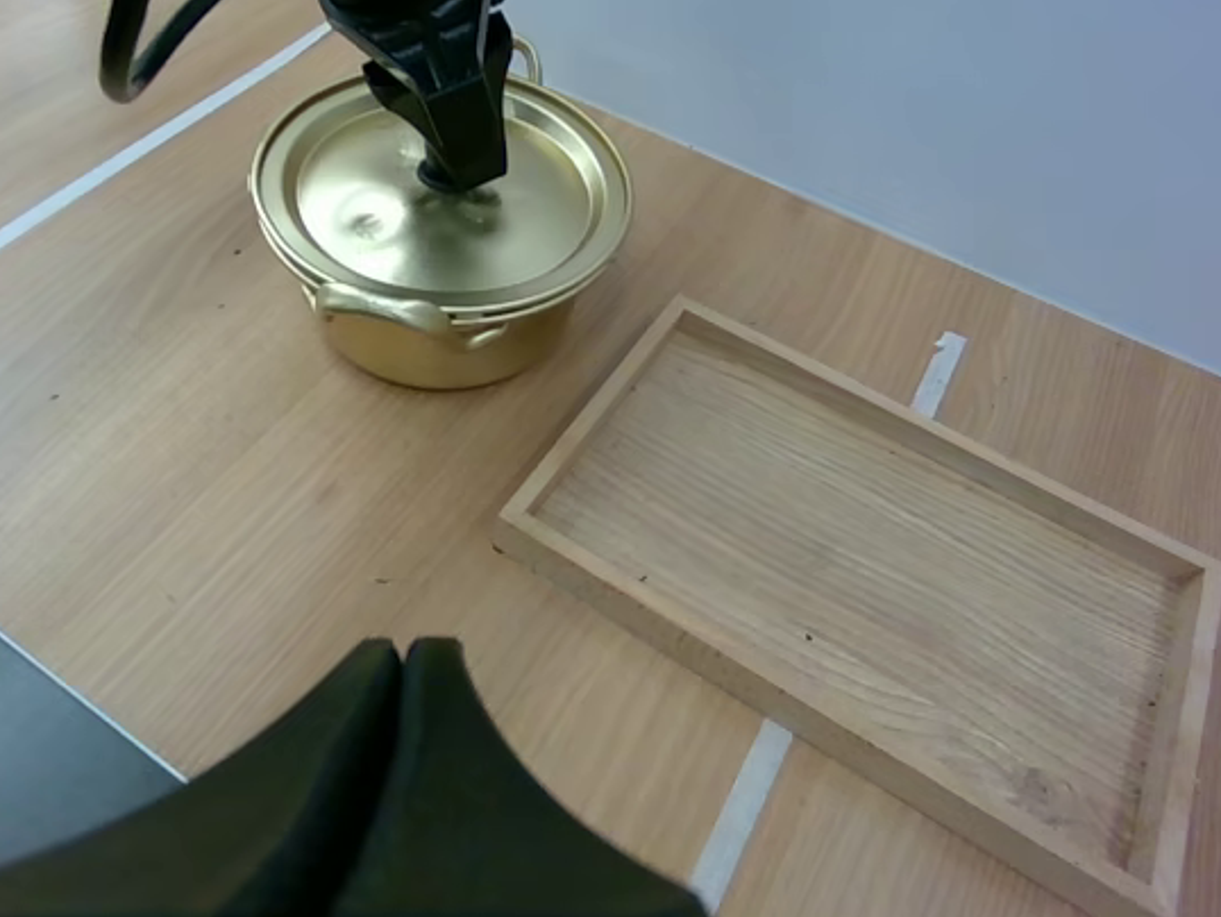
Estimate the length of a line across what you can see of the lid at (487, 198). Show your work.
Actual size: about 16.6 cm
Edge pixels: (255, 198), (629, 198)
Apparent size = 629 - 255 = 374 px
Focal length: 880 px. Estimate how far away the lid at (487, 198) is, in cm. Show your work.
Distance from the camera = focal length * actual size / apparent size = 880 * 16.6 / 374 = 39.1 cm
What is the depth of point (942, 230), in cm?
49.4
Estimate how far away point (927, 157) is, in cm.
47.2
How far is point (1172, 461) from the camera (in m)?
0.423
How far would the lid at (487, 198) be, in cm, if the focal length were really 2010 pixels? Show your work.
Distance from the camera = focal length * actual size / apparent size = 2010 * 16.6 / 374 = 89.2 cm
